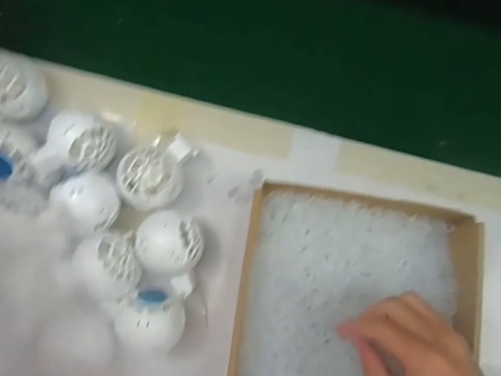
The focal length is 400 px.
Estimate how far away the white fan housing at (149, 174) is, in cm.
39.7
